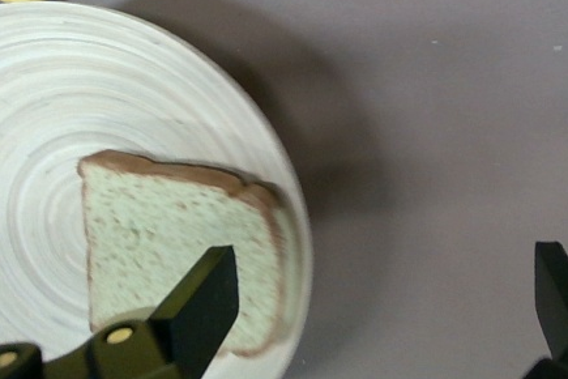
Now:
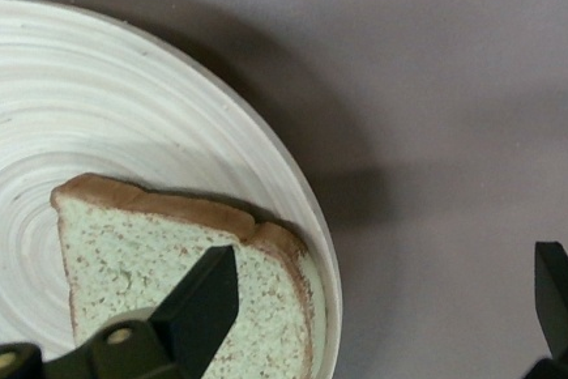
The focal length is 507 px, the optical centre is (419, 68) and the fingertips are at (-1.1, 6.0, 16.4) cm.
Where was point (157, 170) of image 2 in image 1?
[163, 145]
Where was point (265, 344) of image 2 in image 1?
[245, 285]
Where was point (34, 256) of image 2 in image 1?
[58, 224]
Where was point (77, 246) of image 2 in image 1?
[97, 208]
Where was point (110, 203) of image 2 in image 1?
[125, 168]
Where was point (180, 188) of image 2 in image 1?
[181, 160]
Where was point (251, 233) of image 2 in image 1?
[237, 189]
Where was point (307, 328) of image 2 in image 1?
[281, 269]
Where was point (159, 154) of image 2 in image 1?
[165, 131]
